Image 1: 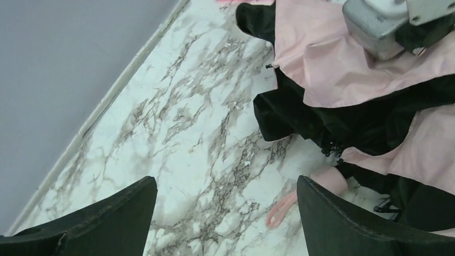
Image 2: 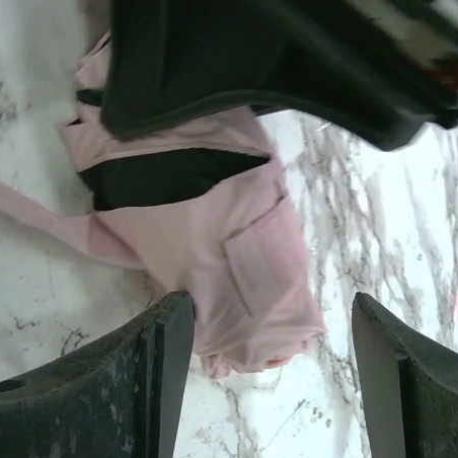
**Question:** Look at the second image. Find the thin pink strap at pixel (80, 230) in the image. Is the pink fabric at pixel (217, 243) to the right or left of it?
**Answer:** right

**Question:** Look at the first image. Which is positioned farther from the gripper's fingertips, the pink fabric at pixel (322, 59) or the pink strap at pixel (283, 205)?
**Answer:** pink strap

